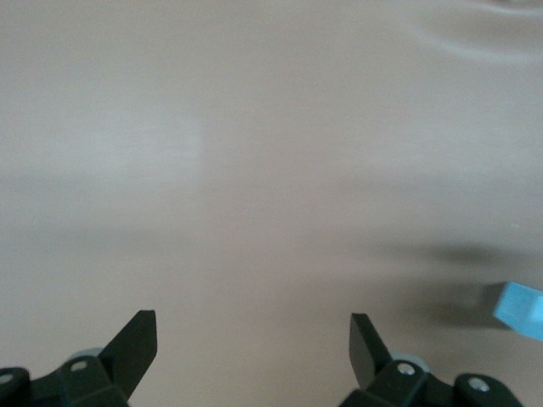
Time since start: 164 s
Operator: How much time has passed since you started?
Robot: 164 seconds have passed since the start.
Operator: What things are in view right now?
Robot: Black gripper fingers, a light blue object, a pale surface
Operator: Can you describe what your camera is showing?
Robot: Two dark gripper fingers reach in from the bottom over a plain, pale, slightly shiny surface, with a light blue object partly in view at the right edge.
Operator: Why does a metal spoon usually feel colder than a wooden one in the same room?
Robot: Metal conducts heat away from your skin faster than wood does.
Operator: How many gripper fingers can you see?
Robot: You can see two gripper fingers.
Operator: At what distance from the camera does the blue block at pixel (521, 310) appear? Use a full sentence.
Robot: From where the picture was taken, the blue block at pixel (521, 310) is about 45.4 centimeters away.
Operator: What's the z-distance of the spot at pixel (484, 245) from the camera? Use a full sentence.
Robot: The estimated depth of the spot at pixel (484, 245) from the camera is 49.1 centimeters.
